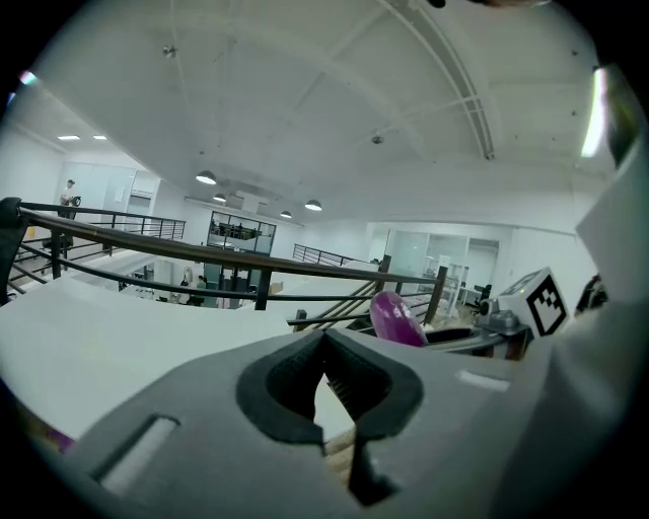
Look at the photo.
[request] Tell me the distance between the camera and pixel [390, 207]. Use feet. Reply in plain English.
[reply] Somewhere near 11.3 feet.
[request] Depth check: which is nearer the camera, pixel [246, 171] or the eggplant @ [395, 316]? Reply in plain English.
[reply] The eggplant @ [395, 316], it seems.
[request] Answer this for the image: pixel [399, 140] closer to the camera than pixel [453, 290]? Yes or no?
[reply] Yes
[request] Tell me: pixel [307, 304] or pixel [403, 200], which is nearer the camera? Reply in plain English.
[reply] Pixel [307, 304].
[request] How far off is pixel [338, 291] from whoever took this picture, in feet? Reply in plain English.
[reply] The depth is 9.5 feet.
